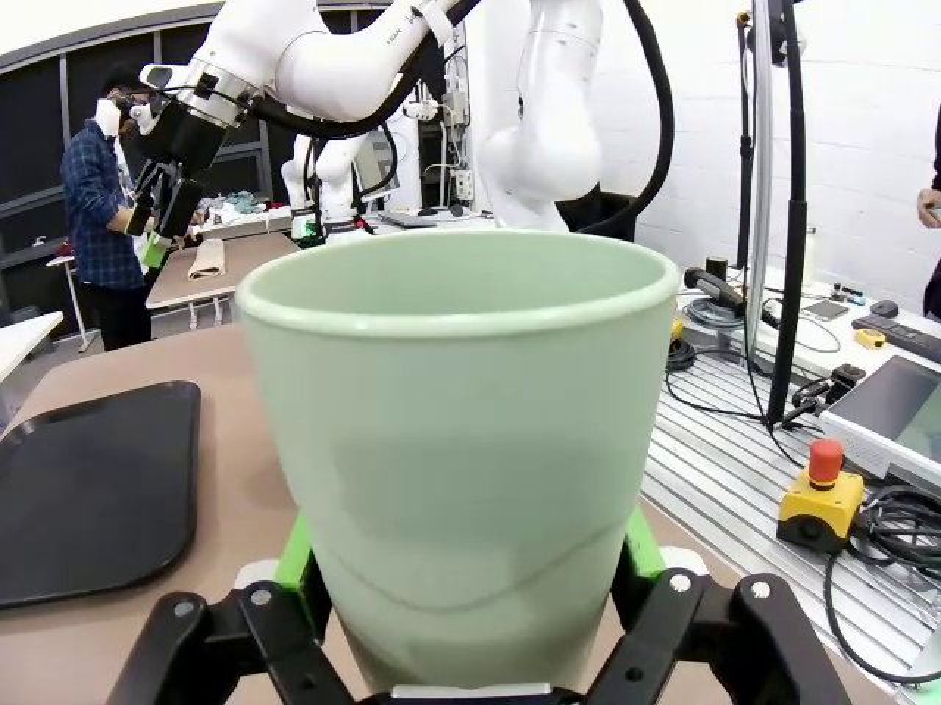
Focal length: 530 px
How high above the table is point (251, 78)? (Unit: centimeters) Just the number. 34.0
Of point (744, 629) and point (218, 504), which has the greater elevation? point (744, 629)
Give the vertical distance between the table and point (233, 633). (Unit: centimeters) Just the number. 15.2
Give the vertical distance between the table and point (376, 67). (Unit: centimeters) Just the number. 33.5
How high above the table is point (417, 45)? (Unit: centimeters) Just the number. 36.4
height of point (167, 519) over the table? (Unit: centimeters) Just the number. 0.0
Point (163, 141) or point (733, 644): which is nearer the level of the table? point (733, 644)
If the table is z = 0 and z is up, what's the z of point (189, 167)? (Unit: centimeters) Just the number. 25.6
